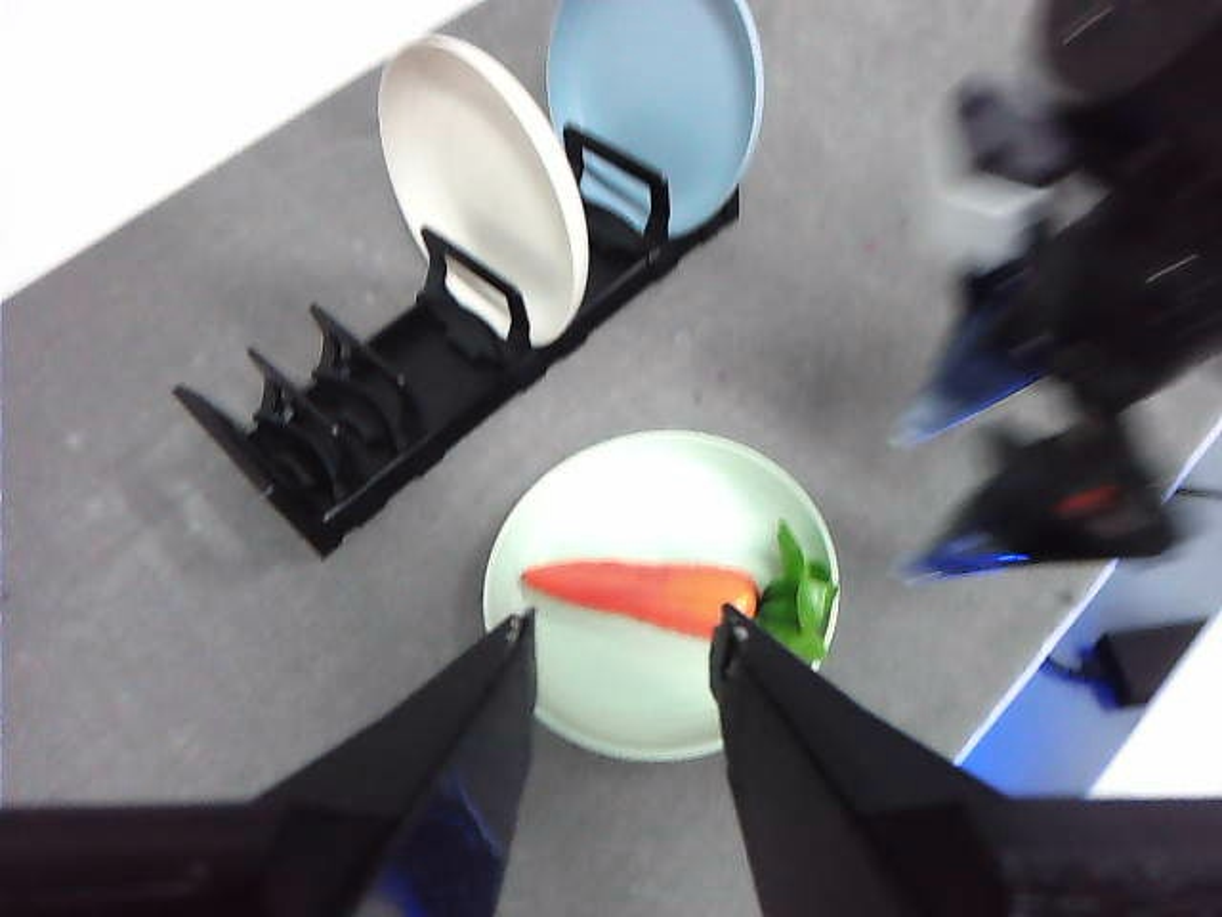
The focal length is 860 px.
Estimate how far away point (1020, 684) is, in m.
0.463
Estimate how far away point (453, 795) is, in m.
0.090
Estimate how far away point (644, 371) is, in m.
0.608
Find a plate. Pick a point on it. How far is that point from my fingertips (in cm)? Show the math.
Where the fingertips would meet: at (631, 668), depth ≈ 12.3 cm
Plate: at (478, 167), depth ≈ 57.9 cm
Ahead = object depth - fingertip depth = 57.9 - 12.3 = 45.6 cm
Right of the fingertips ≈ -9.9 cm
Down from the fingertips ≈ -22.5 cm
Straight-line distance = sqrt(ahead^2 + right^2 + down^2) = sqrt(45.6^2 + (-9.9)^2 + (-22.5)^2) = 51.8 cm
